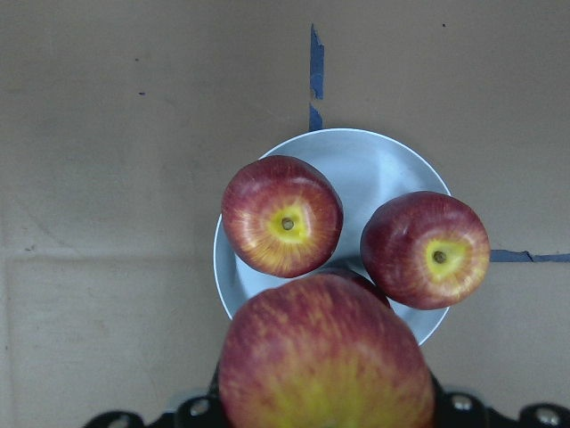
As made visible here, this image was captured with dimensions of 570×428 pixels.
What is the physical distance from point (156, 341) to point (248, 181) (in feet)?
0.53

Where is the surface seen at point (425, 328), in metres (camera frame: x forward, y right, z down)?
(0.310, 0.104, 0.085)

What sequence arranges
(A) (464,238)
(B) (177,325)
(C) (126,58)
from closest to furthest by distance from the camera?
(A) (464,238), (C) (126,58), (B) (177,325)

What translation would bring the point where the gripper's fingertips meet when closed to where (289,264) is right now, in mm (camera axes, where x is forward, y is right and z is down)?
(86, -10, -29)

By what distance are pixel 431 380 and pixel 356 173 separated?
20.4 cm

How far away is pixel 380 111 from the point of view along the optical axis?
1.024ft

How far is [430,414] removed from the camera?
11.1 cm

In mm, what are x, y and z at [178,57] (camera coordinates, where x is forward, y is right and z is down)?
(300, -78, -115)

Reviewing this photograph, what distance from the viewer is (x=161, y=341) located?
0.32m

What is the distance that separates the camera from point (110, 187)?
0.31 metres

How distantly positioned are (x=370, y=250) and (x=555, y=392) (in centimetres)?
22.4

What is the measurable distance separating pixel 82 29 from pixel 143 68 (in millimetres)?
50

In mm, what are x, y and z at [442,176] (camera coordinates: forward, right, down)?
(320, 121, -30)

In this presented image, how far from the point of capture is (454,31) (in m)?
0.31

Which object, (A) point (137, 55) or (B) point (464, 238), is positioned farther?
(A) point (137, 55)

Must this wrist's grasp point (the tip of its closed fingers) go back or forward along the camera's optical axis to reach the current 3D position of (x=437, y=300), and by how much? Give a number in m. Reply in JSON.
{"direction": "forward", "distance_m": 0.095}

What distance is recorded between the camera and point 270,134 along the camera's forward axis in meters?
0.31

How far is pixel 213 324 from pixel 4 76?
236 mm

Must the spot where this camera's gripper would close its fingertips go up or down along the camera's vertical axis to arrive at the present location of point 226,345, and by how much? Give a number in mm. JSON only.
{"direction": "up", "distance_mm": 20}

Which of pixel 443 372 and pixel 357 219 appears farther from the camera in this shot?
pixel 443 372

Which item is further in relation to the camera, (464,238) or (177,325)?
(177,325)

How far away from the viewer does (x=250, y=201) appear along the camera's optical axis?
0.797 feet

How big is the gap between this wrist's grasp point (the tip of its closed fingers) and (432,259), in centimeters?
12.7

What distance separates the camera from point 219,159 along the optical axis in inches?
12.16

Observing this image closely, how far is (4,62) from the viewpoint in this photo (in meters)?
0.29

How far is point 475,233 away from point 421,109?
11.0cm

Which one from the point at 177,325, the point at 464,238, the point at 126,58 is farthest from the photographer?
the point at 177,325
